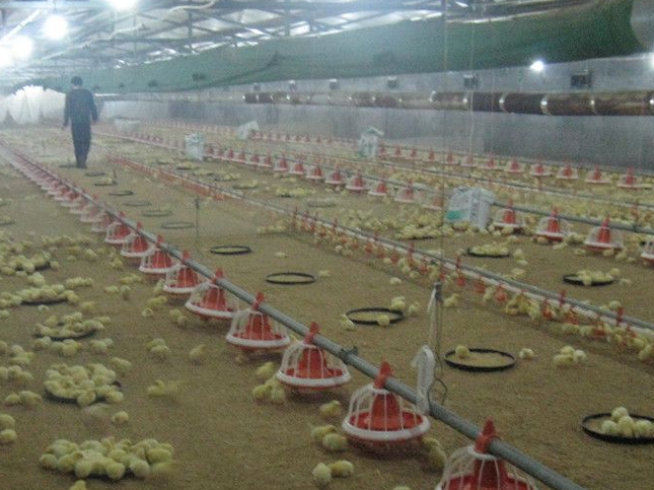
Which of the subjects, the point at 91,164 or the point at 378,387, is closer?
the point at 378,387

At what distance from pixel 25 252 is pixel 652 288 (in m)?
5.85

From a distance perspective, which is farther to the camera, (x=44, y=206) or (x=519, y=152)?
(x=519, y=152)

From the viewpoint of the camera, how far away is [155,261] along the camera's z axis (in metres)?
8.09

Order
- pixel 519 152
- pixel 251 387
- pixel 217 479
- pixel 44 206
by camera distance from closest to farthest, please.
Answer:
pixel 217 479 → pixel 251 387 → pixel 44 206 → pixel 519 152

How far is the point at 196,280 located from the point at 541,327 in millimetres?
2593

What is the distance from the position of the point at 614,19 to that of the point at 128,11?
43.2 ft

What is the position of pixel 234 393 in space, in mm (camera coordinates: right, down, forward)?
(-481, 773, 4769)

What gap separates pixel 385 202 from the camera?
45.1 ft

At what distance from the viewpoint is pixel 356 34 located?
9292 mm

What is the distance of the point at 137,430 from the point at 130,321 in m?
2.14

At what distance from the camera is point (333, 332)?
19.9 ft

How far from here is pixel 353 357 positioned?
4.61 m

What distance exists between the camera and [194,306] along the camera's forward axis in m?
6.32

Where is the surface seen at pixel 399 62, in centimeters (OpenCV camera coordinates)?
(64, -164, 848)

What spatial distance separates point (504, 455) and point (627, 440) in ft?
3.32

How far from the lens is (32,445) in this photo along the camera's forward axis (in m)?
4.00

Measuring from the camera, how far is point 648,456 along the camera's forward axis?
399 cm

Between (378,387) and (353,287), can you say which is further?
(353,287)

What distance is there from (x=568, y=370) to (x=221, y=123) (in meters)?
36.4

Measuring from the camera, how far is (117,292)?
23.6 ft

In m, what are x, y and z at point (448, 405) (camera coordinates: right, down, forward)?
(0.60, 0.79, 4.59)

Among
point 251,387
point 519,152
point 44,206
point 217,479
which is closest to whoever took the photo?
point 217,479
